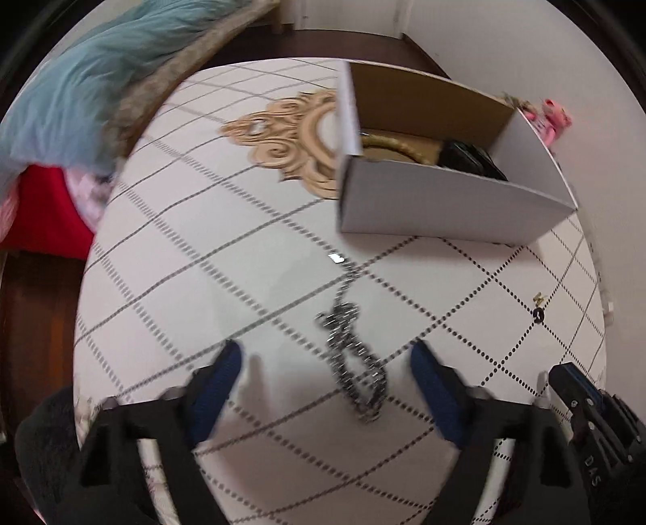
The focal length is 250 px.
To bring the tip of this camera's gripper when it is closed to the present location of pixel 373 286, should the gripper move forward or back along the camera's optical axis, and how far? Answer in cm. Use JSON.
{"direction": "forward", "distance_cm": 2.1}

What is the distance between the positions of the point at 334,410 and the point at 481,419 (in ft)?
0.288

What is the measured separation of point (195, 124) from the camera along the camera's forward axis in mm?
199

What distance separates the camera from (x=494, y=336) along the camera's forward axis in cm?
14.3

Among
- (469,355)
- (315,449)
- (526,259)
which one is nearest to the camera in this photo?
(315,449)

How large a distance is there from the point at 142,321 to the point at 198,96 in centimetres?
27.2

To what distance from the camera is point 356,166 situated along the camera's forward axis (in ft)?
0.332

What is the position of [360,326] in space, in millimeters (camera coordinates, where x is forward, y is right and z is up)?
(143, 21, -30)

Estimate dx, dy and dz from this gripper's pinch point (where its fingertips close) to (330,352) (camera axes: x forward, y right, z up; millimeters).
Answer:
(6, 4, -10)

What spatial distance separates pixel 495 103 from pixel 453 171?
153mm

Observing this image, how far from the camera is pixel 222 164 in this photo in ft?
0.589

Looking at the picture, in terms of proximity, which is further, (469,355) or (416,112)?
(416,112)

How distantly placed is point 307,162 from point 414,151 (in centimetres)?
9.2

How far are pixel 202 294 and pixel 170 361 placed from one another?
0.050 meters

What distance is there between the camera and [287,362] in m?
0.134

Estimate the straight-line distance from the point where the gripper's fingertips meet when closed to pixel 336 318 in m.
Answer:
0.017

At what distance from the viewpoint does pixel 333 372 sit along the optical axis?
13.3 cm

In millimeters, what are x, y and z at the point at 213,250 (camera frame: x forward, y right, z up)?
(154, -74, 16)

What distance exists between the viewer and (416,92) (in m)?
0.156

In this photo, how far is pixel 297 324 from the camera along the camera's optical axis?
14.1 centimetres

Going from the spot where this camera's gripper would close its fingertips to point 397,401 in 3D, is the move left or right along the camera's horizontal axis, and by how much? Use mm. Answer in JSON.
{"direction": "right", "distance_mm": 44}

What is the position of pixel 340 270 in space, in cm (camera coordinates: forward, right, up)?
(15.4, 1.0, 0.2)

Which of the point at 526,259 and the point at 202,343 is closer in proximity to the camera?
the point at 202,343

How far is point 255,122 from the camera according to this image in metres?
0.199

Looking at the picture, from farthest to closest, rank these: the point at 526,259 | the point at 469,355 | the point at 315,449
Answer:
the point at 526,259 > the point at 469,355 > the point at 315,449

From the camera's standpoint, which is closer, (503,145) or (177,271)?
(177,271)

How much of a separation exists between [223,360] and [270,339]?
4.5 centimetres
